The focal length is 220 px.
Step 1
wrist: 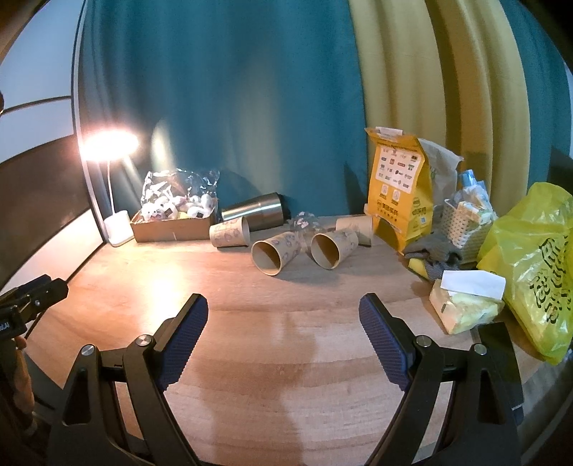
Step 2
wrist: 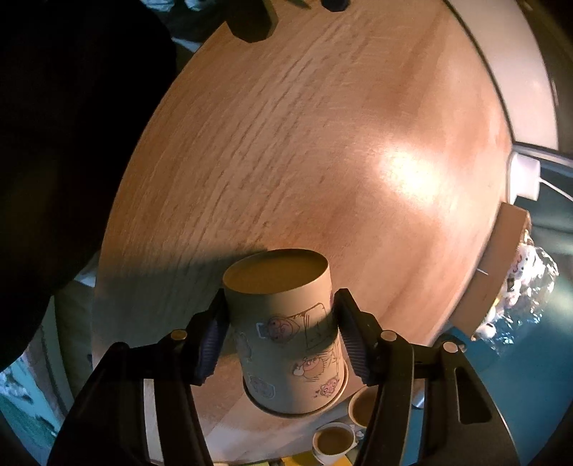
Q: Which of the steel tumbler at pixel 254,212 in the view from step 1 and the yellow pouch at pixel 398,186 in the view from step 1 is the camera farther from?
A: the steel tumbler
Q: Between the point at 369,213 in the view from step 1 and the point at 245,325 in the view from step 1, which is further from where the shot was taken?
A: the point at 369,213 in the view from step 1
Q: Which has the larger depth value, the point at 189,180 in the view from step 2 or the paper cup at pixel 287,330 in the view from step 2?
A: the point at 189,180 in the view from step 2
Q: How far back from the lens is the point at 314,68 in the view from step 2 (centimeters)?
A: 10.4 cm
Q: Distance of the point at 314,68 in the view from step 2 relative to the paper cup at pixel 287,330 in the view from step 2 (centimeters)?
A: 14.1 cm
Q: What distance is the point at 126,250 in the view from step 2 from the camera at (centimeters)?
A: 10.4 cm
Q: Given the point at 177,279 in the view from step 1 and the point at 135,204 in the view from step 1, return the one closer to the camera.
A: the point at 177,279 in the view from step 1
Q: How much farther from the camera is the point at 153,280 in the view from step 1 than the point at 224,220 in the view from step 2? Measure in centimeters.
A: 29.0 cm
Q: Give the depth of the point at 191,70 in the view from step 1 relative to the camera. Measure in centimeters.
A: 41.6 cm
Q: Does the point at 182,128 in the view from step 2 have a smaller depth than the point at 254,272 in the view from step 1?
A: yep
